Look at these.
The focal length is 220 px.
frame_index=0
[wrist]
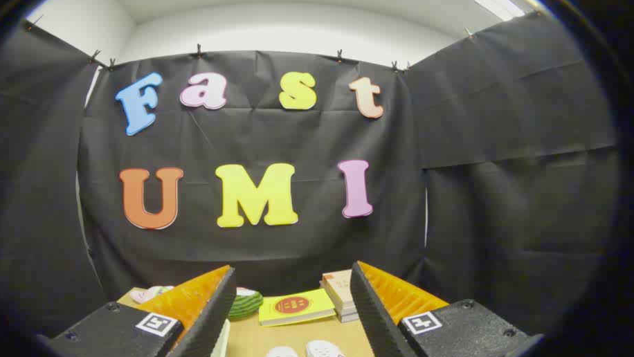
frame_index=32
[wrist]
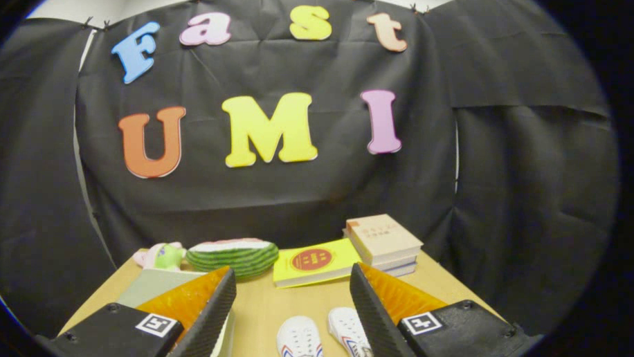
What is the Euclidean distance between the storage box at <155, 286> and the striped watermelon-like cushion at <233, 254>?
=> 264 mm
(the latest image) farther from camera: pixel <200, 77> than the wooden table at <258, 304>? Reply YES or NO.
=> YES
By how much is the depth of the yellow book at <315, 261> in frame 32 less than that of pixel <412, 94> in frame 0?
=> 497 mm
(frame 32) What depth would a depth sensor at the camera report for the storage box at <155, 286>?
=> 333 mm
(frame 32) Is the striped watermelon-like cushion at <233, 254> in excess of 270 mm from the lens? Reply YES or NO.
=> YES
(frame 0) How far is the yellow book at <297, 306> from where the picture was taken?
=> 681 mm
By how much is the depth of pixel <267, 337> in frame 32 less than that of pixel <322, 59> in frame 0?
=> 701 mm
